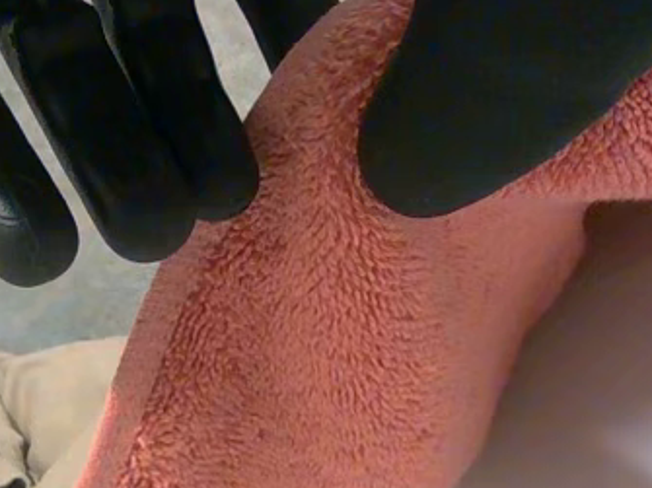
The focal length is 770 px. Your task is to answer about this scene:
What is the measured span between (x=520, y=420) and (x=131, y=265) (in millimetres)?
433

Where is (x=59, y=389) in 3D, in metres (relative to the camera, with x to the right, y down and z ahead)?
(-0.149, 0.082, 0.410)

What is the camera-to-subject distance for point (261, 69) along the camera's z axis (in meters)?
0.653

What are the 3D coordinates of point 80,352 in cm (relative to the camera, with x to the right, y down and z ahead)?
(-14.3, 6.3, 43.0)

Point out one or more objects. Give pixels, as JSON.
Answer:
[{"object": "orange towel", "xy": [327, 380]}]

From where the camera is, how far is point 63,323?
2.088ft

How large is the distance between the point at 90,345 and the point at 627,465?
0.301 m

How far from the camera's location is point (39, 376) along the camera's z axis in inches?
16.90

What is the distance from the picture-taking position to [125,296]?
25.59 inches

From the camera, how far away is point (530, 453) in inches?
10.76

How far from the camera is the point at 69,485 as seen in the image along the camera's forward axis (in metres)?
0.317

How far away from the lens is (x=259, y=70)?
25.71 inches

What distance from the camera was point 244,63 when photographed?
648 millimetres
